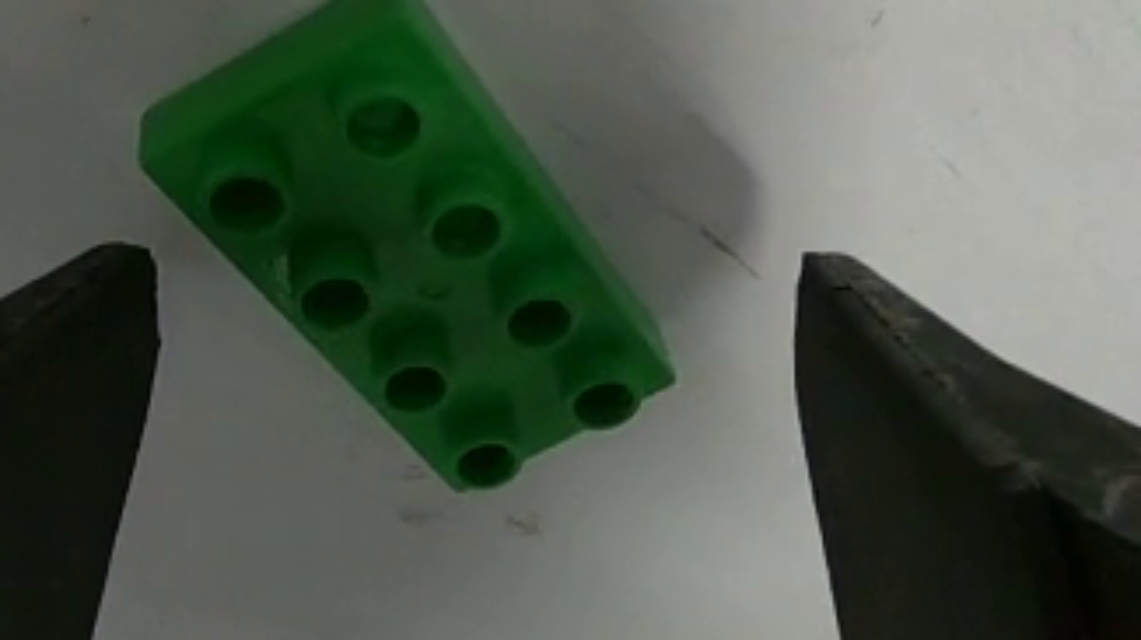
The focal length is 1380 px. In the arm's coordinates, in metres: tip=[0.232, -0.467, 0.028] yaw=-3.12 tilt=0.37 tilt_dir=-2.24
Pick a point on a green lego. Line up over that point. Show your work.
Green lego: pixel (344, 162)
Spot straight below the gripper: (466, 278)
Error right in the image: about -0.012 m
Error up in the image: about 0.015 m
Image right, in the arm's axes = (cos(yaw), sin(yaw)) = (cos(-3.12), sin(-3.12)) = (-1.000, -0.022)
Image up, in the arm's axes = (-sin(yaw), cos(yaw)) = (0.022, -1.000)
Move = error right * image right + error up * image up = -0.012 * (-1.000, -0.022) + 0.015 * (0.022, -1.000) = (0.012, -0.015) m
Target = tip + move = (0.232, -0.467) + (0.012, -0.015) = (0.244, -0.482) m
Length of the move = sqrt(0.012^2 + (-0.015)^2) = 0.019 m
Lined up to begin with (within 0.02 m)? 0.019 < 0.02, so yes
